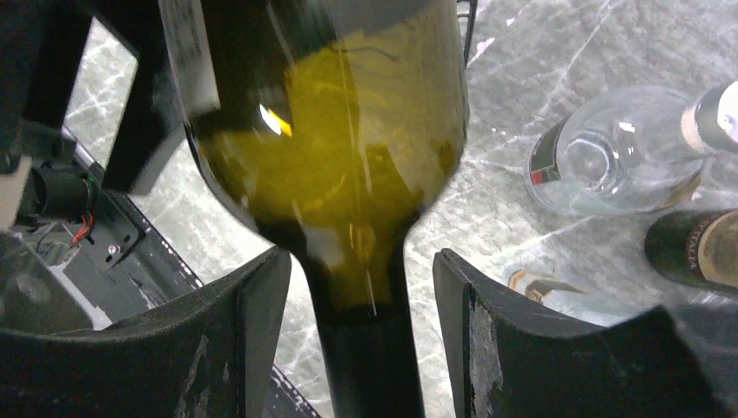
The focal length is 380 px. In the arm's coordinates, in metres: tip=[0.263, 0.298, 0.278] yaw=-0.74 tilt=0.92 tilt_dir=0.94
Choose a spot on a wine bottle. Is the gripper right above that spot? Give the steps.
Wine bottle: at (690, 246)
Spot straight below the gripper: (361, 254)
Offset right in the picture: about 0.237 m
Offset up in the picture: about -0.008 m (as if seen from straight overhead; perspective puts the point's pixel above the landing spot)
Picture right, in the arm's axes = (cos(yaw), sin(yaw)) = (cos(-0.74), sin(-0.74)) = (0.738, -0.674)
Picture up, in the arm's axes = (-sin(yaw), cos(yaw)) = (0.674, 0.738)
Move = offset right * picture right + offset up * picture up = 0.237 * (0.738, -0.674) + (-0.008) * (0.674, 0.738) = (0.170, -0.166) m
Target = tip + move = (0.263, 0.298) + (0.170, -0.166) = (0.433, 0.132) m
Length of the move = sqrt(0.170^2 + (-0.166)^2) = 0.238 m
Lined up (within 0.02 m)? 0.238 >= 0.02, so no
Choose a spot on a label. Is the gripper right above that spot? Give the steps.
Label: at (183, 19)
Spot straight below the gripper: (361, 254)
Offset right in the picture: about -0.022 m
Offset up in the picture: about 0.053 m
Picture right, in the arm's axes = (cos(yaw), sin(yaw)) = (cos(-0.74), sin(-0.74)) = (0.738, -0.674)
Picture up, in the arm's axes = (-sin(yaw), cos(yaw)) = (0.674, 0.738)
Move = offset right * picture right + offset up * picture up = -0.022 * (0.738, -0.674) + 0.053 * (0.674, 0.738) = (0.019, 0.054) m
Target = tip + move = (0.263, 0.298) + (0.019, 0.054) = (0.282, 0.352) m
Length of the move = sqrt(0.019^2 + 0.054^2) = 0.057 m
Lined up (within 0.02 m)? 0.057 >= 0.02, so no
